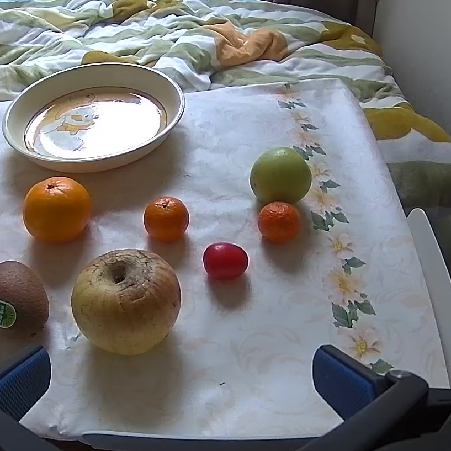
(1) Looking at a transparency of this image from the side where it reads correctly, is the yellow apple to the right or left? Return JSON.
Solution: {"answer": "left"}
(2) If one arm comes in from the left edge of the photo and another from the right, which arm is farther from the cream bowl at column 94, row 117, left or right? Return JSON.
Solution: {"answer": "right"}
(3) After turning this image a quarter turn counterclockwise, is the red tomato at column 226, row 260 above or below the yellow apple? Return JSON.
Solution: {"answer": "above"}
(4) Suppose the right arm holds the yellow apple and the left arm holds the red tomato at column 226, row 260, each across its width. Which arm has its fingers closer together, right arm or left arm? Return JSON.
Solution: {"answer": "left arm"}
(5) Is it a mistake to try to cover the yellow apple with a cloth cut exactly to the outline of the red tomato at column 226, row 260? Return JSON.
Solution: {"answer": "yes"}
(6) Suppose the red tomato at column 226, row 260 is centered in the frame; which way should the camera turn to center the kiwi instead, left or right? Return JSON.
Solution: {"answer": "left"}
